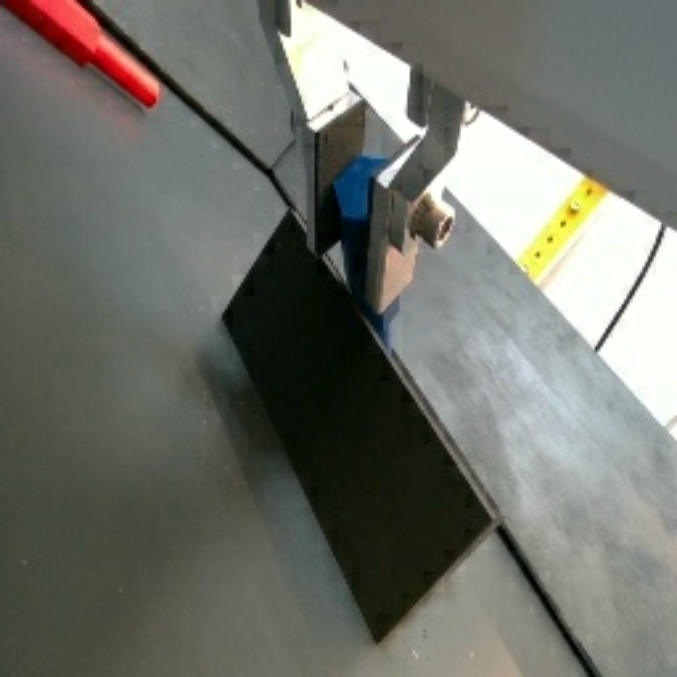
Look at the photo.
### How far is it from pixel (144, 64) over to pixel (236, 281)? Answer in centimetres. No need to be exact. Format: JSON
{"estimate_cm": 24}

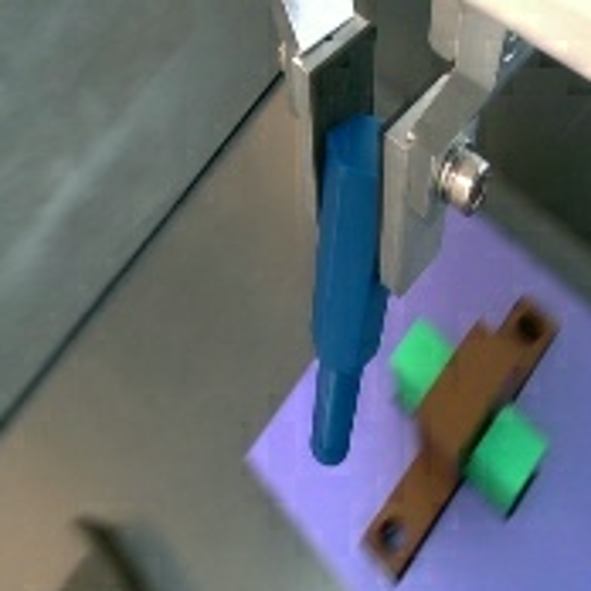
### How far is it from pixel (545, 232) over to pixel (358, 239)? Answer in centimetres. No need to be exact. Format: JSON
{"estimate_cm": 38}

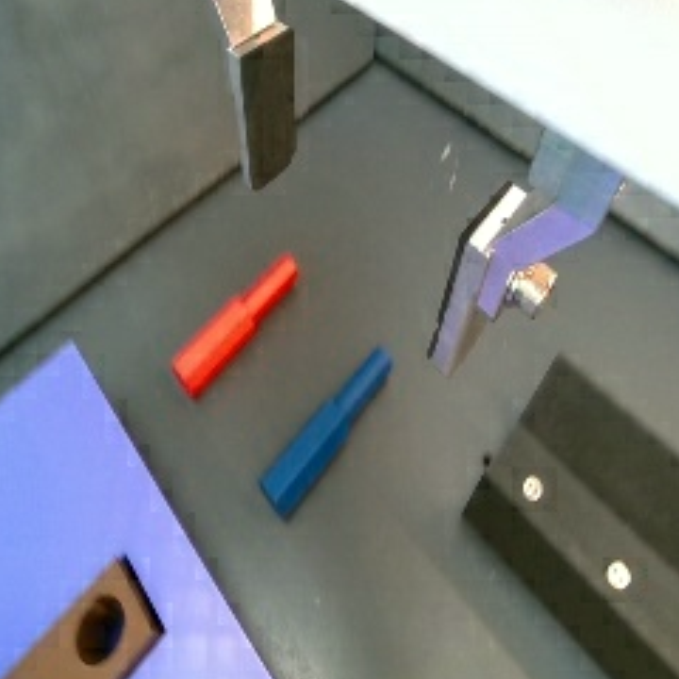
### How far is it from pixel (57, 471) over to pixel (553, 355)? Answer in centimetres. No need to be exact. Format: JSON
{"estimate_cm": 30}

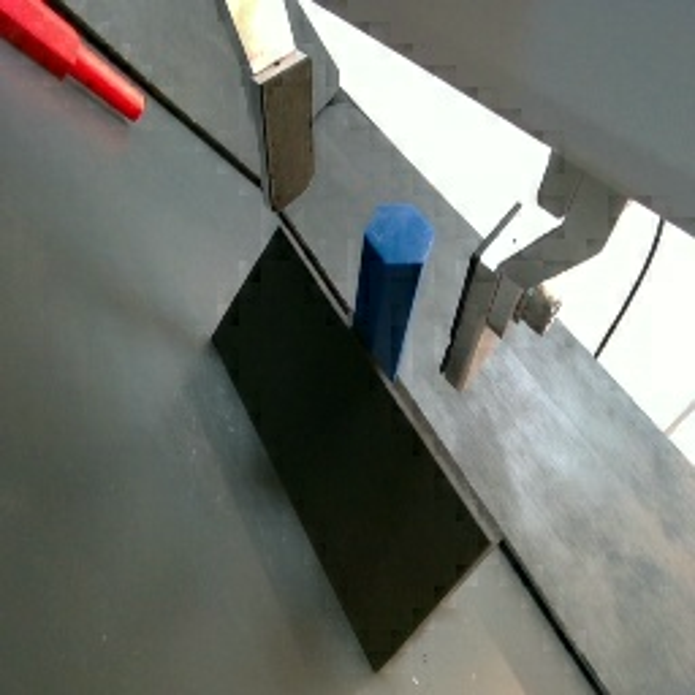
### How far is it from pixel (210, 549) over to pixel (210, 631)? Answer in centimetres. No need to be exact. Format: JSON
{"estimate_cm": 2}

